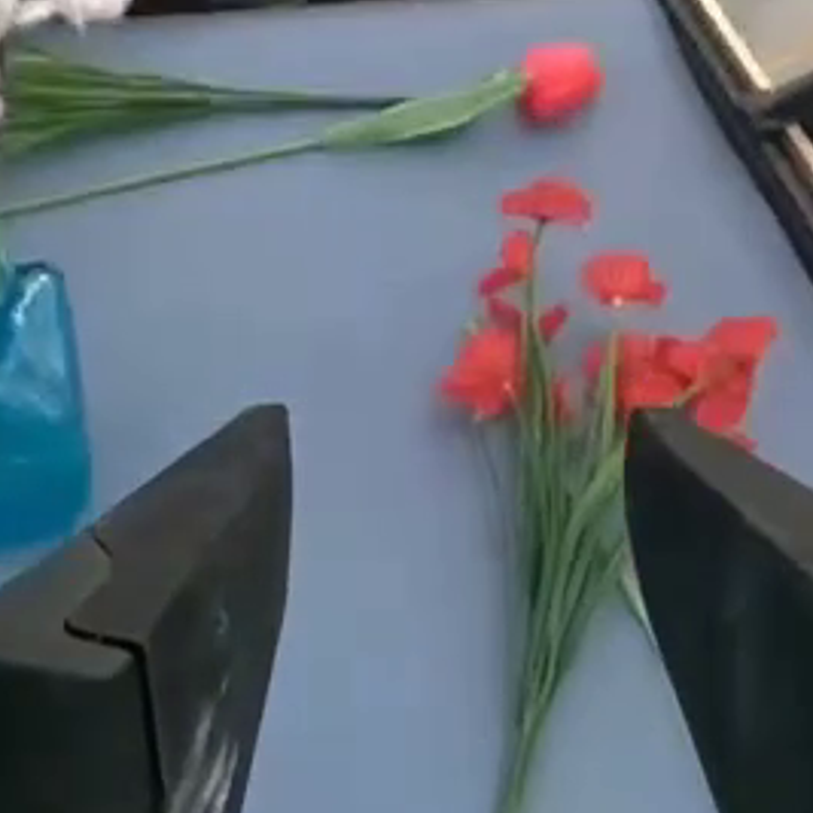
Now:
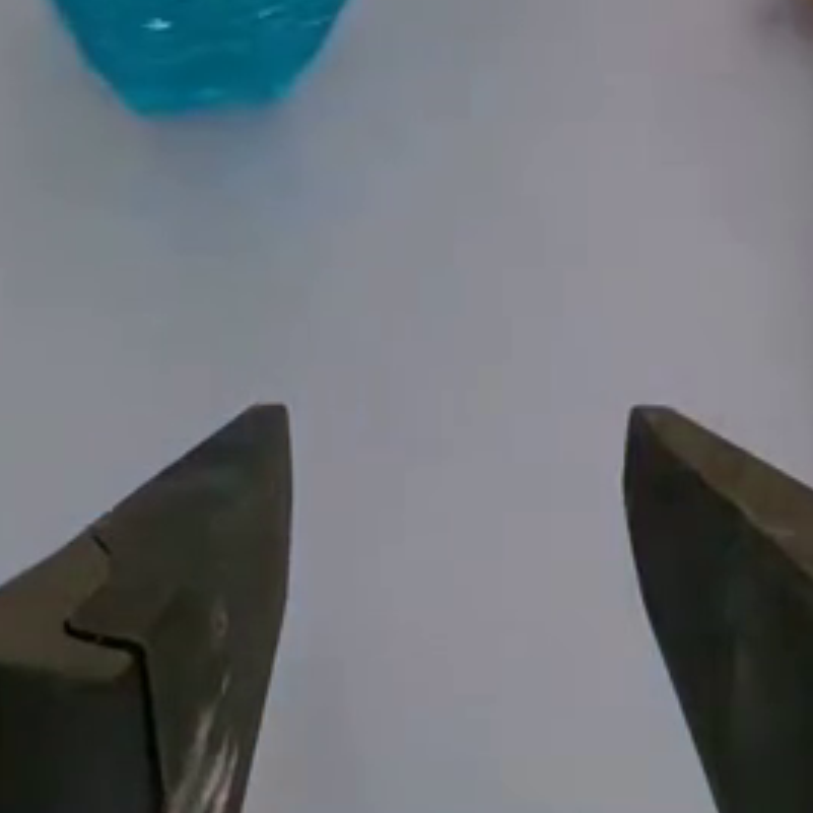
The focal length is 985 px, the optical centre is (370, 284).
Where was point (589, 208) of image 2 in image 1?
[303, 583]
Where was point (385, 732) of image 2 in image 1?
out of view
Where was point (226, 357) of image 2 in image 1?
hidden
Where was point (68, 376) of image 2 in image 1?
out of view
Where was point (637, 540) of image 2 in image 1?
on the gripper
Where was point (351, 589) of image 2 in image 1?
out of view
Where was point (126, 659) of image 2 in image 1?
on the gripper
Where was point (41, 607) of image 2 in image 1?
on the gripper
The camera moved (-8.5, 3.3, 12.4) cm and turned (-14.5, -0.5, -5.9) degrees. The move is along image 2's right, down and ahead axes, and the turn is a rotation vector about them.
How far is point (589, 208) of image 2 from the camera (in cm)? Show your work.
Match in image 1: (303, 583)
Lens distortion: small
Without the rotation = (303, 583) rotated by (14.5, 0.5, 5.9) degrees = (298, 318)
Parallax in x = 298 - 589 = -291 px
Pixels from centre = 298 - 370 = -72 px
Depth = (focal length * move right - pixels from centre * move ahead) / parallax = (985 * (-8.5) - (-72) * 12.4) / (-291) = (-8372.5 - (-892.8)) / (-291) = -7479.7 / (-291) = 25.7 cm
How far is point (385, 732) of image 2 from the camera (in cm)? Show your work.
Match in image 1: out of view, so can't triangulate
Depth ≈ 20.0 cm
